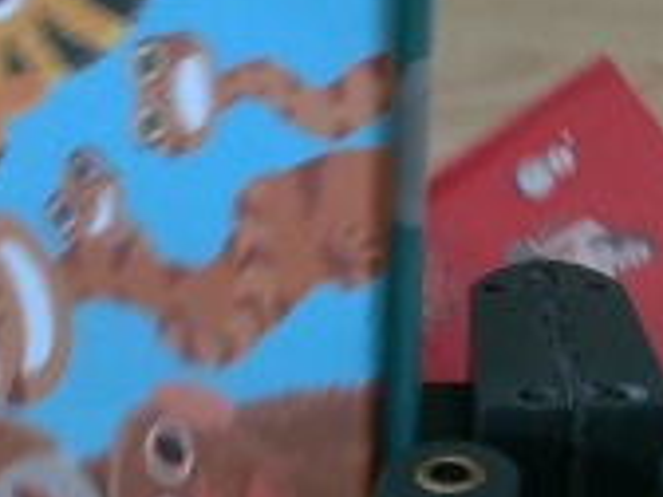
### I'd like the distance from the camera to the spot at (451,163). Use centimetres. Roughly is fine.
Around 20cm.

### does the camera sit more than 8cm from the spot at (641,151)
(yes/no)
Yes

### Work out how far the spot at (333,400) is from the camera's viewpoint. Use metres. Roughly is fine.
The camera is 0.09m from the spot at (333,400).

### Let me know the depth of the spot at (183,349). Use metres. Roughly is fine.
The camera is 0.09m from the spot at (183,349).

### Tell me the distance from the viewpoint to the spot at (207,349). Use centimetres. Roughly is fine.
I'd estimate 9cm.

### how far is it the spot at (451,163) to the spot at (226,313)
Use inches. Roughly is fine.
Around 5in, point to point.

